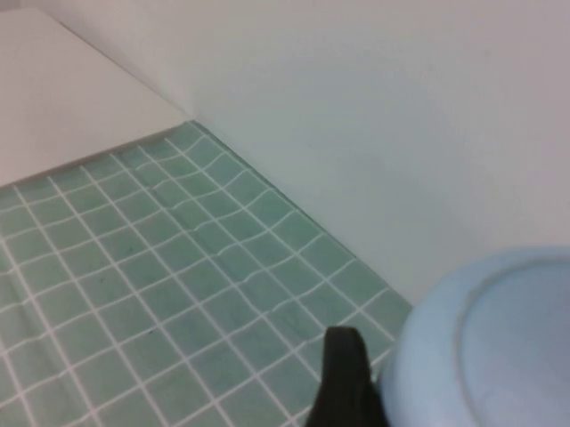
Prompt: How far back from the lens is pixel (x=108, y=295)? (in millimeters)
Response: 511mm

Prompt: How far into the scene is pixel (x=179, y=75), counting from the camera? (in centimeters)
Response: 67.9cm

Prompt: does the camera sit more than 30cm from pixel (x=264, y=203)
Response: yes

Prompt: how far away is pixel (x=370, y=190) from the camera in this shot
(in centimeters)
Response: 48.2cm

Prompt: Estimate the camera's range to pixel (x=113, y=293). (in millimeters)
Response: 514mm

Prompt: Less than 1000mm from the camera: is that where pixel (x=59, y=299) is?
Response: yes

